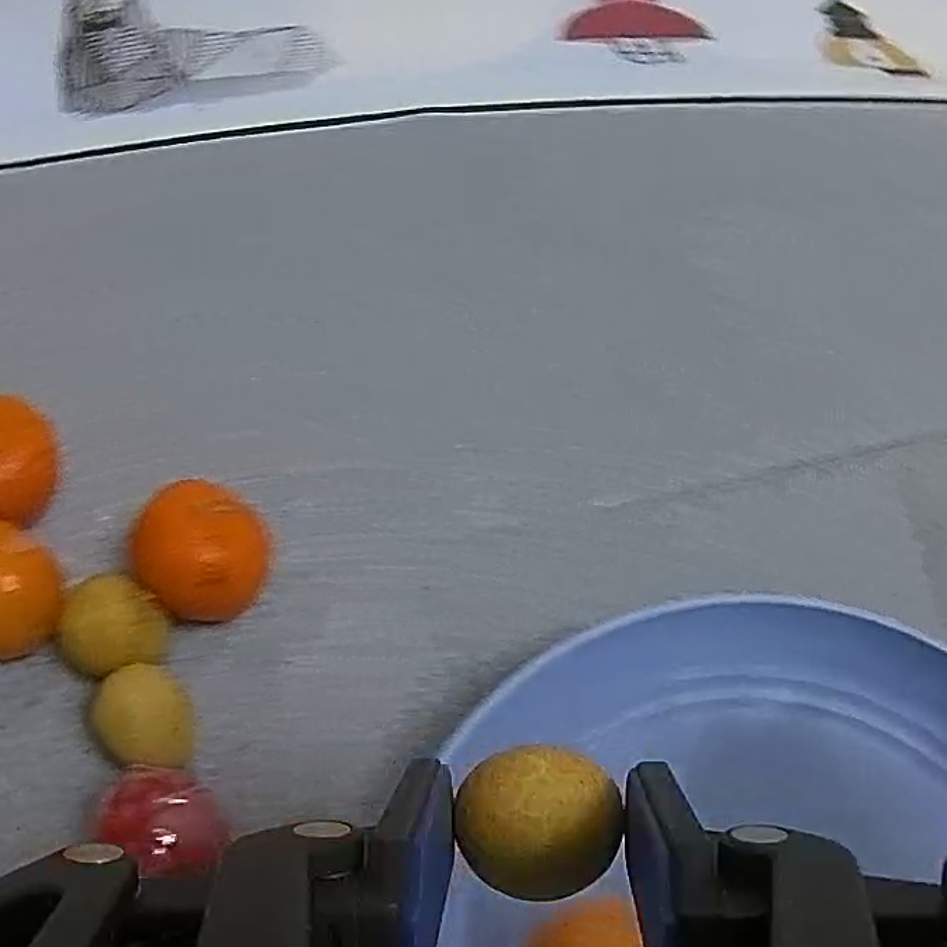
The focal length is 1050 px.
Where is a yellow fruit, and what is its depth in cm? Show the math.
Position in the image: (538, 822)
Edge pixels: (539, 745), (539, 901)
Span in pixels = 901 − 745 = 156 px
Physical span ≈ 2.1 cm
Distance = focal length × physical span ÷ span in pixels = 1050 × 2.1 ÷ 156 = 14.1 cm
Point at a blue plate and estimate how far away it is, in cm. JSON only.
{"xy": [802, 707], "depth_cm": 27.8}
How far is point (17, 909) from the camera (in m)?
0.082
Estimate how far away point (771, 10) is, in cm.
51.6
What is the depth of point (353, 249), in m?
0.366
